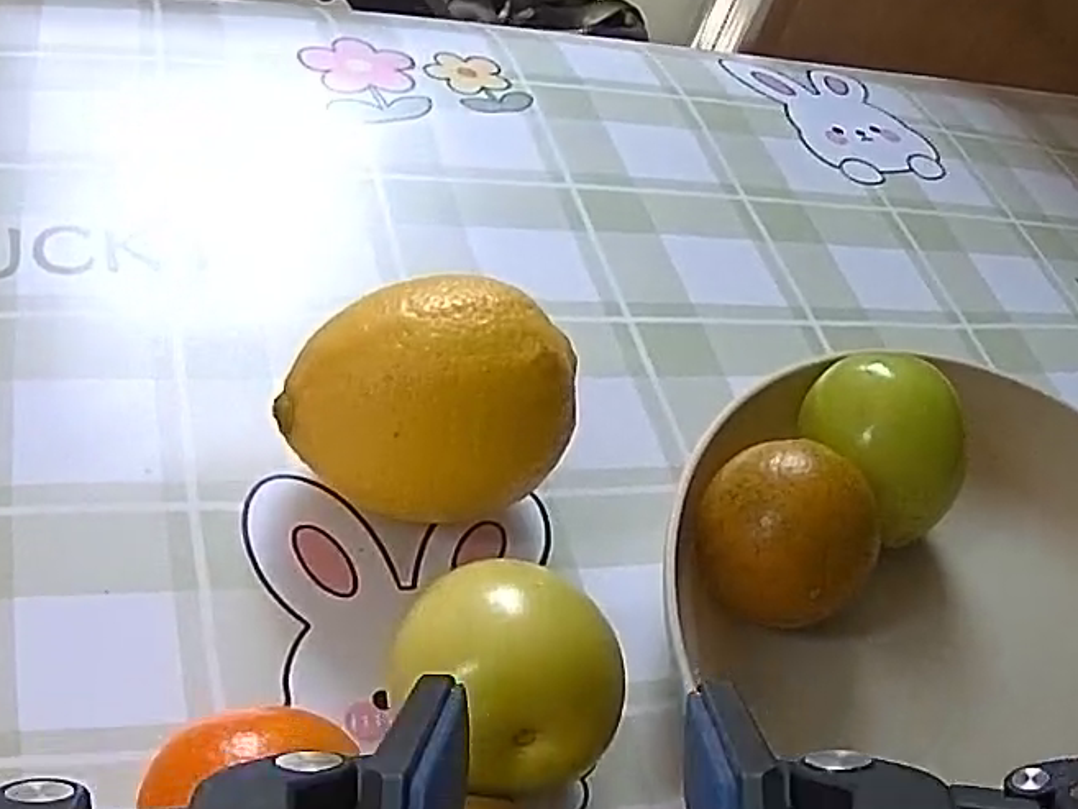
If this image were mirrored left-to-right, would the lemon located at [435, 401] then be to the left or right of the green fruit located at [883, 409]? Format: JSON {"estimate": "right"}
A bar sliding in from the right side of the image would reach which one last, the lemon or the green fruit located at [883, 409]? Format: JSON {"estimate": "the lemon"}
